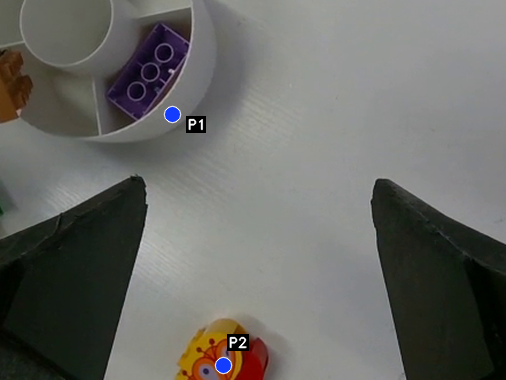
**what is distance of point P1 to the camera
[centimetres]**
32.1 cm

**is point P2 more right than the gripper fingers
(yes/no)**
no

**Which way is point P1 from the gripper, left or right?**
left

